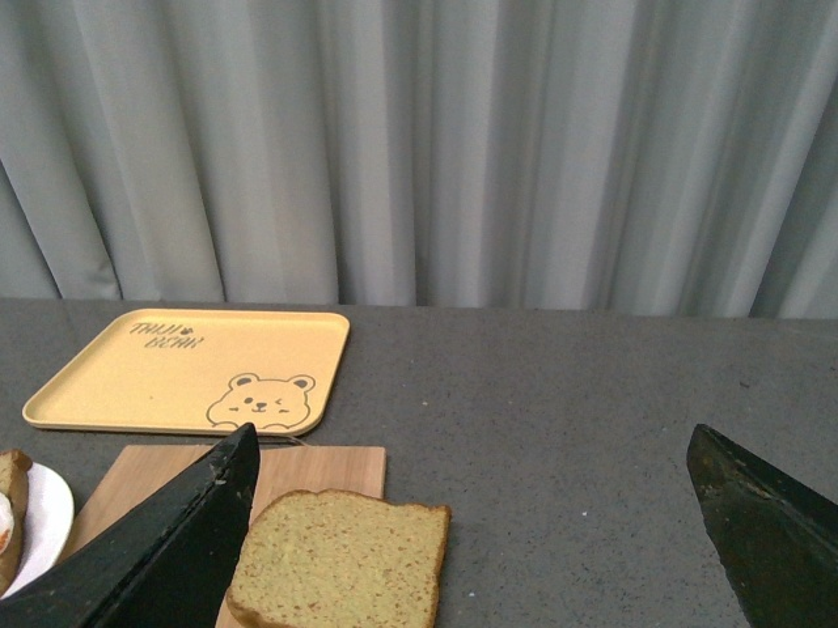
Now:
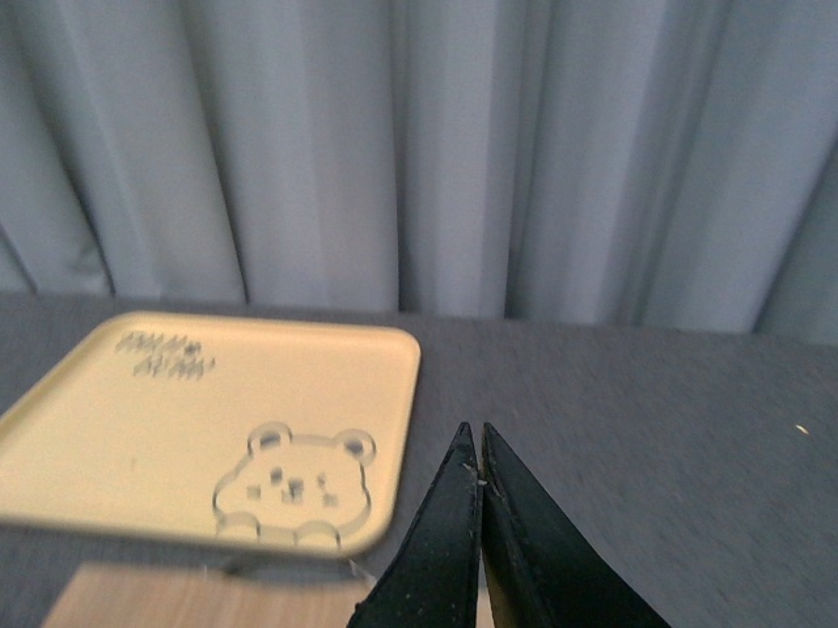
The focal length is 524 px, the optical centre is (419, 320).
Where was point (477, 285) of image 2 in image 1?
[391, 281]
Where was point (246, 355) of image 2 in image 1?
[226, 334]
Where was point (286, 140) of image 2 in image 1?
[252, 183]
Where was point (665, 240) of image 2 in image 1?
[519, 244]
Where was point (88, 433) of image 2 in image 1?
[117, 383]
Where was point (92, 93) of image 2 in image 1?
[121, 155]
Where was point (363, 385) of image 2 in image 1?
[309, 349]
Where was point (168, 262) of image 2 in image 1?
[168, 269]
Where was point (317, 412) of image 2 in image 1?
[276, 365]
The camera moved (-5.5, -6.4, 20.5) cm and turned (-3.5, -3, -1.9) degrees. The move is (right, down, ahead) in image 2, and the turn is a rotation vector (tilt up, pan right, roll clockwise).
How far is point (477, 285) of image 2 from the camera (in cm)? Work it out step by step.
Match in image 1: (391, 281)
Lens distortion: small
With the camera's turn undone = (391, 281) rotated by (3.5, 3, 1.9) degrees = (420, 248)
Parallax in x = 420 - 477 = -57 px
Pixels from centre = 420 - 419 = 1 px
Depth = (focal length · move right - pixels from centre · move ahead) / parallax = (524 · (-5.5) - 1 · 20.5) / (-57) = (-2882 - 20.5) / (-57) = -2902.5 / (-57) = 50.9 cm
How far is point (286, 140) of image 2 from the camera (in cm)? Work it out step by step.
Match in image 1: (252, 183)
Lens distortion: small
With the camera's turn undone = (252, 183) rotated by (3.5, 3, 1.9) degrees = (284, 145)
Parallax in y = 145 - 140 = 5 px, too small to triangulate
Depth by eye ≈ 41.8 cm
